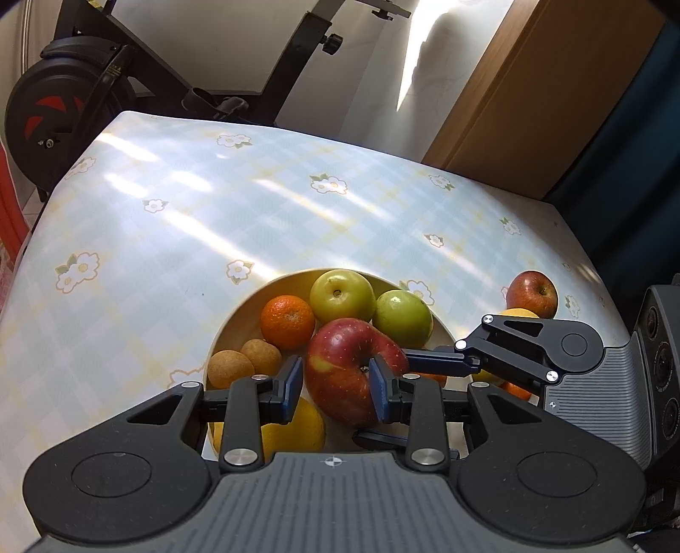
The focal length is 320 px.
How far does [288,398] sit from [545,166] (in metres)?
0.678

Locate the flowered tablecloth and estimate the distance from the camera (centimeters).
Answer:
(212, 204), 28.1 centimeters

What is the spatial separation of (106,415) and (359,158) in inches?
16.01

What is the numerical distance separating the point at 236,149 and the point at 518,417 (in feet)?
1.234

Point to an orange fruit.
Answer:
(516, 391)

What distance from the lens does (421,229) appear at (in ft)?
1.171

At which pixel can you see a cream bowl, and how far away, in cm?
(238, 314), 19.9 cm

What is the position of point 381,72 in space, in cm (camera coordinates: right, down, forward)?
(13.4, -61.6, 75.0)

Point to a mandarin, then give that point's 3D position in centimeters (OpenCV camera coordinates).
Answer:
(287, 320), at (-3.0, 2.1, 20.0)

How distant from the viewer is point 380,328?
22.2 cm

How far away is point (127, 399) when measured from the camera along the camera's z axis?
0.542 feet

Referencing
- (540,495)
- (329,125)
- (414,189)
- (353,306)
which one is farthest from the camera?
(329,125)

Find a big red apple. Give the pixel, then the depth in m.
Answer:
[344, 374], 0.154 m

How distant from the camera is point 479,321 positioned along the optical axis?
0.993 ft

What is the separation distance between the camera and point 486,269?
357 mm

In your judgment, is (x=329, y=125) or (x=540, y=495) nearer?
(x=540, y=495)

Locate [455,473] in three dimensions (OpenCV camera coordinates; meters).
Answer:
(0.026, 0.040, 0.056)

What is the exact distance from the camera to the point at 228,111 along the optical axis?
484 mm

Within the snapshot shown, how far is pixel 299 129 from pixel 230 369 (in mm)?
1022

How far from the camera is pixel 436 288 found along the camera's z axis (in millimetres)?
310

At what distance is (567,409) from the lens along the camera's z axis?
0.409 feet

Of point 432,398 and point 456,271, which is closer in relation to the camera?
point 432,398
